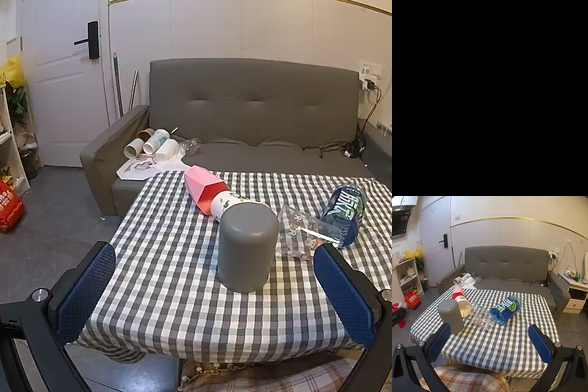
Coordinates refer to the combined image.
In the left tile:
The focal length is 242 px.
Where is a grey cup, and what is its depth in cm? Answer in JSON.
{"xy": [247, 247], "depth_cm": 23.9}
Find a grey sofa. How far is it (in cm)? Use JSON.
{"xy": [254, 127], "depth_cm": 120.2}
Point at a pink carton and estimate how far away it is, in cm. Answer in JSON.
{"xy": [203, 188], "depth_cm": 39.5}
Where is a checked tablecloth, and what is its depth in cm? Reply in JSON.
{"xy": [164, 252], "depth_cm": 33.9}
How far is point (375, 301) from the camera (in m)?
0.062
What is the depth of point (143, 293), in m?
0.274
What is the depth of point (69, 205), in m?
1.264
